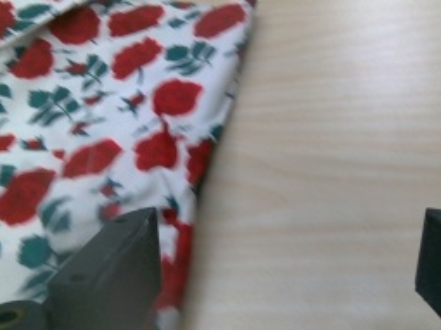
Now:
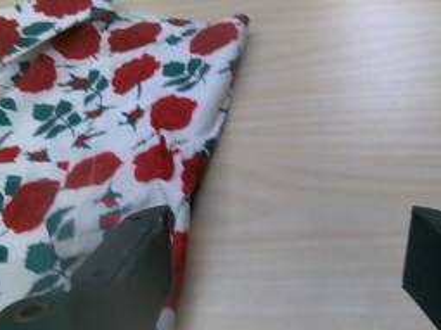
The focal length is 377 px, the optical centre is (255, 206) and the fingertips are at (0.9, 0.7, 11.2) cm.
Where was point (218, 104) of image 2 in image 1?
[225, 89]
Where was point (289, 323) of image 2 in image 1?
[304, 324]
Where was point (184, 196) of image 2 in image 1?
[189, 186]
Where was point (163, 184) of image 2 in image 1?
[167, 173]
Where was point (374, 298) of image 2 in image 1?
[396, 296]
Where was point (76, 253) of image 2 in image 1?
[72, 247]
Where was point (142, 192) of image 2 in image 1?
[144, 182]
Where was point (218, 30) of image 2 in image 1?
[223, 13]
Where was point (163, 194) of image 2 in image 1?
[167, 184]
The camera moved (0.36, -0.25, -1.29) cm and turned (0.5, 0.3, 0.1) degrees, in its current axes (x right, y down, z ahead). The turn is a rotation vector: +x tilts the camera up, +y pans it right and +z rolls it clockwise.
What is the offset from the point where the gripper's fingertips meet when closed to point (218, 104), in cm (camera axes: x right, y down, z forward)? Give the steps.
In image 1: (225, 89)
Lens distortion: small
With the camera's turn undone = (225, 89) rotated by (-0.5, -0.3, -0.1) degrees = (223, 93)
Parallax in y = 93 - 104 = -11 px
Pixels from centre = 93 - 206 = -113 px
Depth = (focal length × move down - pixels from centre × move ahead) / parallax = (377 × (-0.25) - (-113) × (-1.29)) / (-11) = (-94.25 - 145.77) / (-11) = -240.02 / (-11) = 21.8 cm
Right of the camera = (x - centre x) × depth / focal length = (218 - 255) × 21.8 / 377 = -2.1 cm
Down from the camera = (y - centre y) × depth / focal length = (104 - 206) × 21.8 / 377 = -5.9 cm
Offset = (right, down, depth) - fingertips = (-2.1, -5.9, 21.8) - (0.9, 0.7, 11.2) = (-3.0, -6.6, 10.6) cm
Would closing now pinch that exact spot? no
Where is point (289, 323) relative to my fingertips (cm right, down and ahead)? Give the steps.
In image 1: (304, 324)
Lens distortion: small
With the camera's turn undone = (304, 324) rotated by (-0.5, -0.3, -0.1) degrees = (302, 327)
Parallax in x = 302 - 289 = 13 px
Pixels from centre = 302 - 255 = 47 px
Depth = (focal length × move right - pixels from centre × move ahead) / parallax = (377 × 0.36 - 47 × (-1.29)) / 13 = (135.72 - (-60.63)) / 13 = 196.35 / 13 = 15.1 cm
Right of the camera = (x - centre x) × depth / focal length = (289 - 255) × 15.1 / 377 = 1.4 cm
Down from the camera = (y - centre y) × depth / focal length = (323 - 206) × 15.1 / 377 = 4.7 cm
Offset = (right, down, depth) - fingertips = (1.4, 4.7, 15.1) - (0.9, 0.7, 11.2) = (0.5, 4.0, 3.9) cm
Would closing now pinch that exact spot? no
